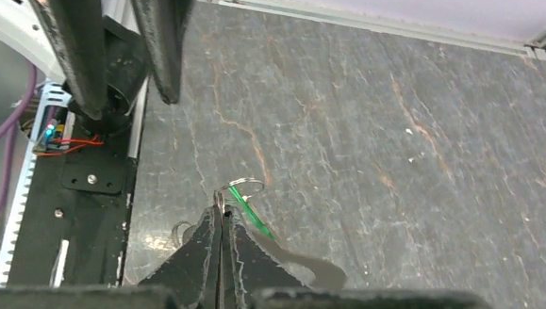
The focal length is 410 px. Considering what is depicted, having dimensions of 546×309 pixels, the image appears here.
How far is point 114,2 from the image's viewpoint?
0.57 meters

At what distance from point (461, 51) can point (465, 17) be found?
93 millimetres

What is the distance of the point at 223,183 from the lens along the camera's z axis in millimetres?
508

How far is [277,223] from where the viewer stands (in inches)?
19.93

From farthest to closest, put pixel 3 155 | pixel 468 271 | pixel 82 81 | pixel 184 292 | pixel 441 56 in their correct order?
pixel 441 56, pixel 468 271, pixel 3 155, pixel 82 81, pixel 184 292

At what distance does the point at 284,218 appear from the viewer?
51.2cm

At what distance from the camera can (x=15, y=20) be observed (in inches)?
13.07

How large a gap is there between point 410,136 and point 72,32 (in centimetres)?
56.0

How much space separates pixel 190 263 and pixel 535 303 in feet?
2.02

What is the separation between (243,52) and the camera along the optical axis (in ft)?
1.98

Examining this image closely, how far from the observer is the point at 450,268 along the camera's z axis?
0.55 meters

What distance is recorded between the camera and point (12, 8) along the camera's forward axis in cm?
33.2

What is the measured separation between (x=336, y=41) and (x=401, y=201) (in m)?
0.27

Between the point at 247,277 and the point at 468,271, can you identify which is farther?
the point at 468,271

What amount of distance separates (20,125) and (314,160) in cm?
37.5

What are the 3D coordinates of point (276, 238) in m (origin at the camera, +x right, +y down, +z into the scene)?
(0.004, 0.103, 0.497)

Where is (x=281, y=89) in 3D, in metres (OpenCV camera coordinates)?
(0.010, -0.092, 0.593)

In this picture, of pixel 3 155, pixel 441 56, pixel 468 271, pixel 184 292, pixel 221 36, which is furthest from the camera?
pixel 441 56

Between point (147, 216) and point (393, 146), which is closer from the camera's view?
point (147, 216)

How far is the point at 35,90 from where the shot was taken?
486 millimetres

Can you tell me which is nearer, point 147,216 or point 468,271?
point 147,216

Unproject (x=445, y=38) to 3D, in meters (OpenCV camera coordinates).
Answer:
(0.292, -0.199, 0.740)

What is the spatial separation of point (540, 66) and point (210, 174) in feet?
2.07
